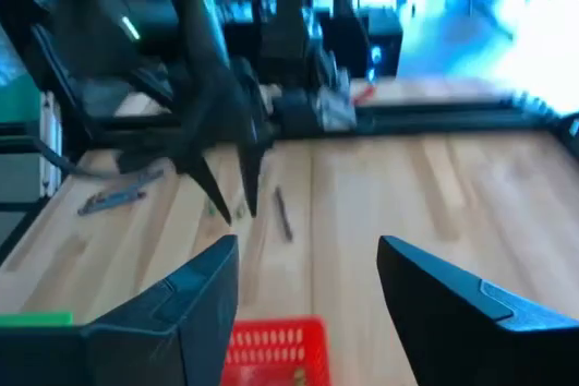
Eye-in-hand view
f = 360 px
how far left-right is the red basket at [277, 348] relative to the hand
Reply in plain English.
Answer:
With respect to the gripper tips, the lateral displacement of the red basket at [277, 348] is 16 millimeters to the left.
